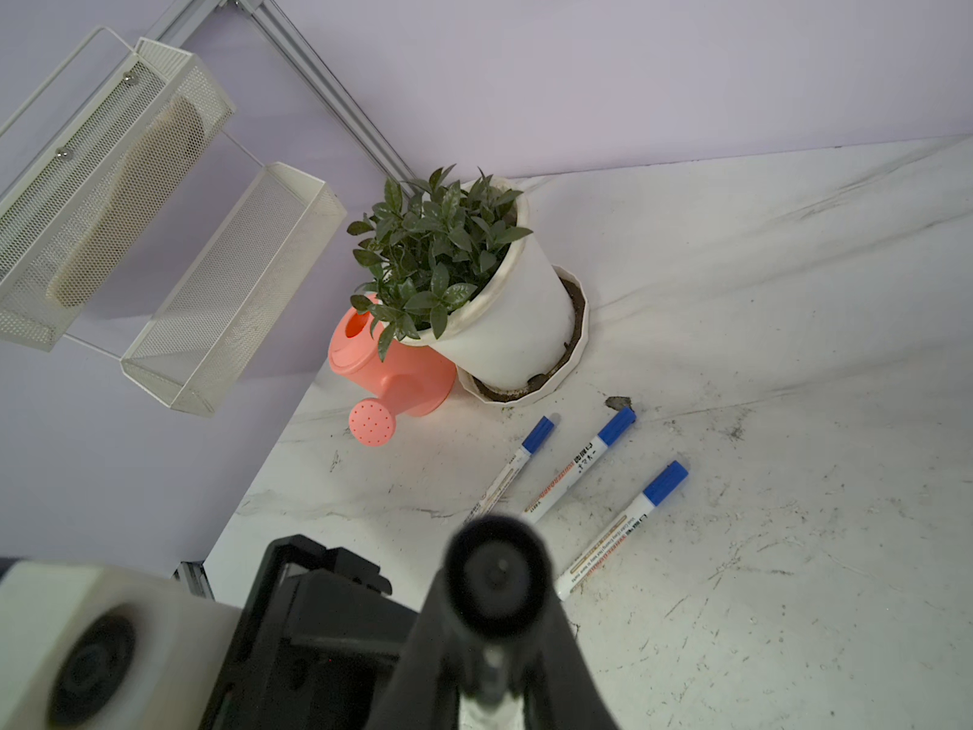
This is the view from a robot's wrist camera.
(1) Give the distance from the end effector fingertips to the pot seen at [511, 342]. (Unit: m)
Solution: 0.277m
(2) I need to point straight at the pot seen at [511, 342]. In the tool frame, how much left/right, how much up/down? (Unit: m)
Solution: right by 0.019m and down by 0.064m
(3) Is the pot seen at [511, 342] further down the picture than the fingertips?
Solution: no
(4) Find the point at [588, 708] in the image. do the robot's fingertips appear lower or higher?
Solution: higher
